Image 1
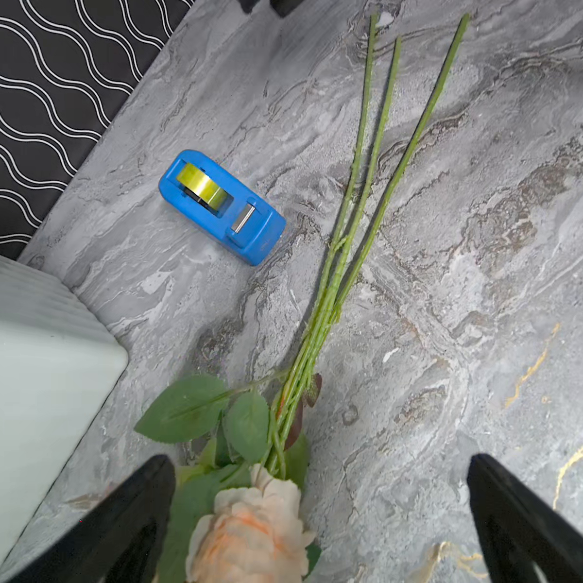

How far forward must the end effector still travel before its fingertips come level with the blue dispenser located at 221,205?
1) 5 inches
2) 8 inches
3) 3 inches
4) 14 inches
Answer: 2
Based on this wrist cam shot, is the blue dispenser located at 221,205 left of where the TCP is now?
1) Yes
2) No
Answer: 1
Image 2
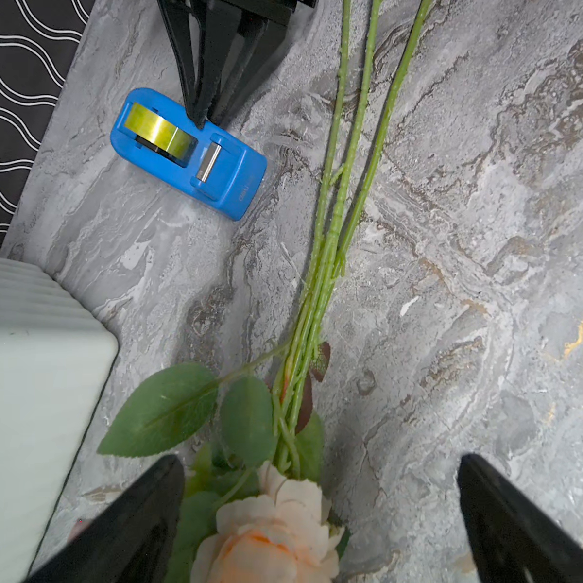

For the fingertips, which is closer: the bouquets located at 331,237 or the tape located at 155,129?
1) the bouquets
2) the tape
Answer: 1
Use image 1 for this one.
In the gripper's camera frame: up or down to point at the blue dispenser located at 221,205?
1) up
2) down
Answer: 1
